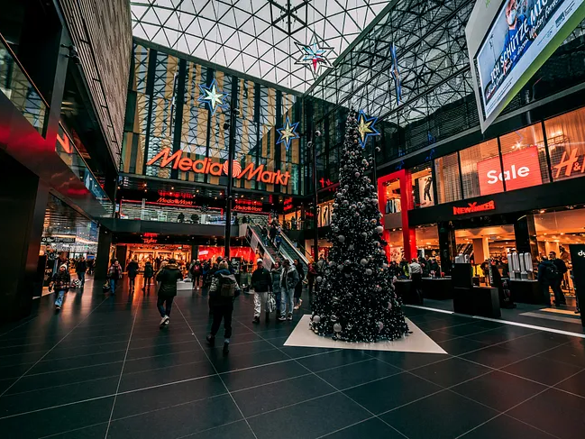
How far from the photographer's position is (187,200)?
102ft

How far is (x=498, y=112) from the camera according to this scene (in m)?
6.23

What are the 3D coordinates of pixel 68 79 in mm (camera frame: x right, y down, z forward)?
(-8261, -5143, 10239)

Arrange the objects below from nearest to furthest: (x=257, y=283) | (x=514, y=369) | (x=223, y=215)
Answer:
(x=514, y=369) < (x=257, y=283) < (x=223, y=215)

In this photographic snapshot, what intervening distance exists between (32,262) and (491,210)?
19.3 metres

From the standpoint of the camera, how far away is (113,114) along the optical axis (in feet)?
51.8

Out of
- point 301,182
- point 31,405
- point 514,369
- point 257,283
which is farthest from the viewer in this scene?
point 301,182

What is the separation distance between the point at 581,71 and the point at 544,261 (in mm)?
8794

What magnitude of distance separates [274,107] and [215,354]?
3465cm

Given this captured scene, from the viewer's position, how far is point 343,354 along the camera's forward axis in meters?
4.98

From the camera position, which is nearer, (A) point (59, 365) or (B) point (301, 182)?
(A) point (59, 365)

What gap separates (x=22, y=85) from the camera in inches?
243

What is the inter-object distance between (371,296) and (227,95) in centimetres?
3155

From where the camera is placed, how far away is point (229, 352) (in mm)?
5084

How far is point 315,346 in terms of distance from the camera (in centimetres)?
547

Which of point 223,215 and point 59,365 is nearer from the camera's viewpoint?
point 59,365

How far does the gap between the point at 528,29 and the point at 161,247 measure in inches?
1270

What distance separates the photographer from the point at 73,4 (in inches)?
332

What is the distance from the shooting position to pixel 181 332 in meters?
6.56

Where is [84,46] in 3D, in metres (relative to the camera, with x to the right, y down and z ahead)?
(-7.28, -6.05, 9.72)

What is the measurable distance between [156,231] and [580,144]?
2630 cm

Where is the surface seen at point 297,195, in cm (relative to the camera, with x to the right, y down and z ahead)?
(65, -285, 3250)

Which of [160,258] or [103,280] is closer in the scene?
[103,280]
